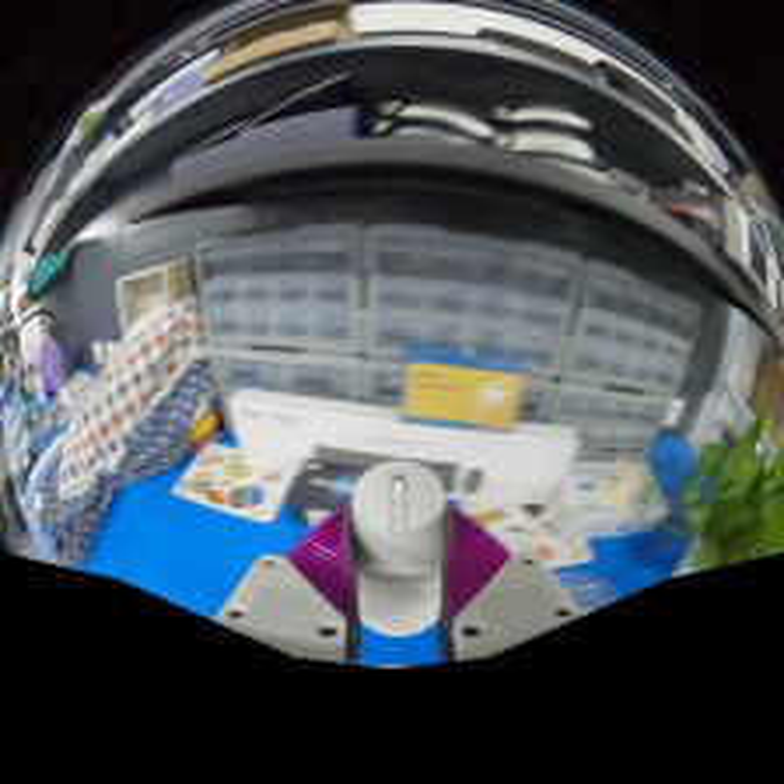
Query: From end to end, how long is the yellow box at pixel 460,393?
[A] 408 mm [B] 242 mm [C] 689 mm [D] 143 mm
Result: D
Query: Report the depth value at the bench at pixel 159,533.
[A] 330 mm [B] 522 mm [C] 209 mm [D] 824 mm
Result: A
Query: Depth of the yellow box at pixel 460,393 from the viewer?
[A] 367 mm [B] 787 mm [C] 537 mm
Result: A
